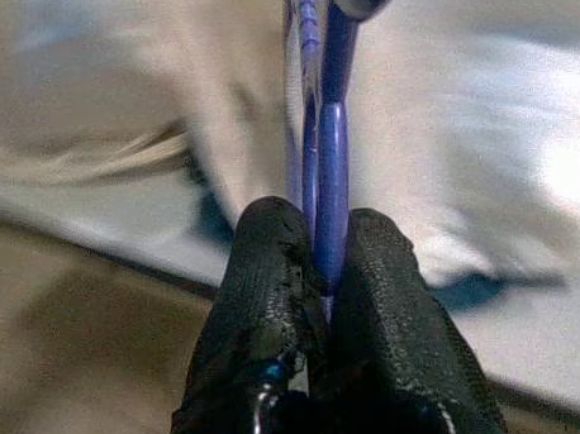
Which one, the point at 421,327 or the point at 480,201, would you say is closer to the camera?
the point at 421,327

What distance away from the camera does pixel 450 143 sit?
221 millimetres

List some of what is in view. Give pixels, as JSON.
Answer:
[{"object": "blue hanger", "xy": [331, 124]}]

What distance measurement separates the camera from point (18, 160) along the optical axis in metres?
0.340

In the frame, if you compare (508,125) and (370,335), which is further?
(508,125)

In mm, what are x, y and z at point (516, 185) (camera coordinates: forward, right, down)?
(213, 94, -13)

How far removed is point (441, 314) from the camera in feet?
0.229

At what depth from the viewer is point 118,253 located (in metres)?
0.280

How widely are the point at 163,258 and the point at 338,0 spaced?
0.716 ft

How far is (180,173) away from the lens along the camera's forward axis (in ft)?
1.070

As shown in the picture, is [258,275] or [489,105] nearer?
[258,275]

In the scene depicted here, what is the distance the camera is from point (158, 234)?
0.279 metres

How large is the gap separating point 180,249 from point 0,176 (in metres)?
0.165

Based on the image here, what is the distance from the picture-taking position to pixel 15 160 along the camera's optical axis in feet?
1.116

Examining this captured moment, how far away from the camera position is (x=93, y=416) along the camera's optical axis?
914mm

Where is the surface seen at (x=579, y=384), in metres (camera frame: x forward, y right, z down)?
(0.217, 0.120, 0.069)

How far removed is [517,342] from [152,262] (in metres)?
0.180

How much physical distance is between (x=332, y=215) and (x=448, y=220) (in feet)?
0.541
